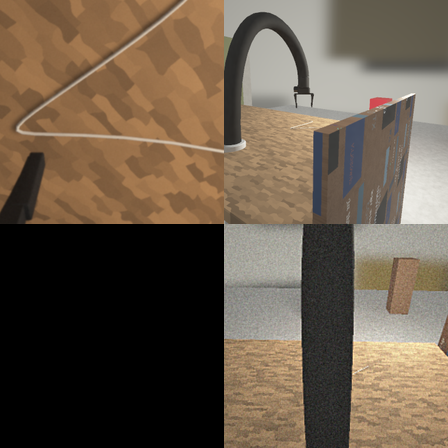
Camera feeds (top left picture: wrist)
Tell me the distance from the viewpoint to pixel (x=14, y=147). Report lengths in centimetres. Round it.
approx. 23 cm
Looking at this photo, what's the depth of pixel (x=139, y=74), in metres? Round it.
approx. 0.20 m
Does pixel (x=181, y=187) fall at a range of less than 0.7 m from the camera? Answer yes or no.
yes
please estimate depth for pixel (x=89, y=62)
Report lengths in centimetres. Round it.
approx. 19 cm
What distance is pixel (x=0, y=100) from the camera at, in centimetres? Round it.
approx. 20 cm
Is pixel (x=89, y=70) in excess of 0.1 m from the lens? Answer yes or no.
yes
